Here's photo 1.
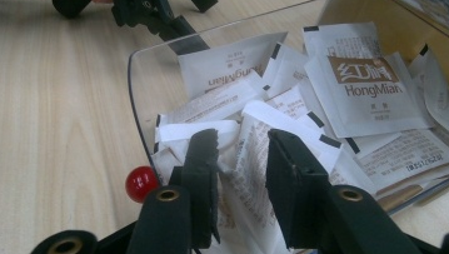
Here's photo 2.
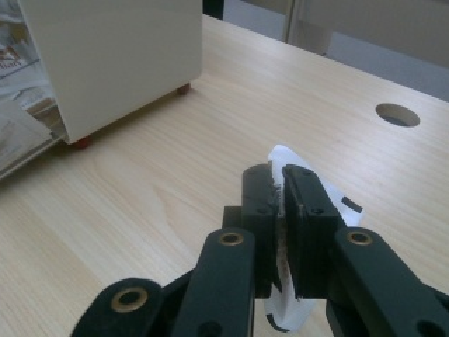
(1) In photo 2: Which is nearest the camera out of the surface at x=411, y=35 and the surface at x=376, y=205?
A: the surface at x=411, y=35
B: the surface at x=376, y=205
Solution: B: the surface at x=376, y=205
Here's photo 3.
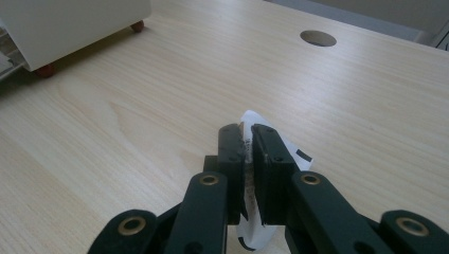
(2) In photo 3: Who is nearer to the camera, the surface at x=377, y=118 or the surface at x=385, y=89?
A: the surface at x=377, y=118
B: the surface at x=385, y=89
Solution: A: the surface at x=377, y=118
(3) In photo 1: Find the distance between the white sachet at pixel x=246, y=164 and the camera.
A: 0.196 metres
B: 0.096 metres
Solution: B: 0.096 metres
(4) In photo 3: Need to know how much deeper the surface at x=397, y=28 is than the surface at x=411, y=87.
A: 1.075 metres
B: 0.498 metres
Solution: A: 1.075 metres
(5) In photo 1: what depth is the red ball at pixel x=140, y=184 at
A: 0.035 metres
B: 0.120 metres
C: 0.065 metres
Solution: B: 0.120 metres
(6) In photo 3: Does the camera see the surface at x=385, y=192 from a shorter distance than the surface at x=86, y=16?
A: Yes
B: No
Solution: A: Yes
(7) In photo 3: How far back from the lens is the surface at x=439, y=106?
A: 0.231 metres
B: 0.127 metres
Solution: A: 0.231 metres
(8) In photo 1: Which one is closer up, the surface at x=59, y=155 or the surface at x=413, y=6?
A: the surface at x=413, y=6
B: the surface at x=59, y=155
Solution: A: the surface at x=413, y=6
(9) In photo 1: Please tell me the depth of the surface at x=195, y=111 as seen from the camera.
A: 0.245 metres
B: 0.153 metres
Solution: B: 0.153 metres
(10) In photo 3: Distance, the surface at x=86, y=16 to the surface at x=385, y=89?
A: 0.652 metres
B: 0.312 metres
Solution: B: 0.312 metres
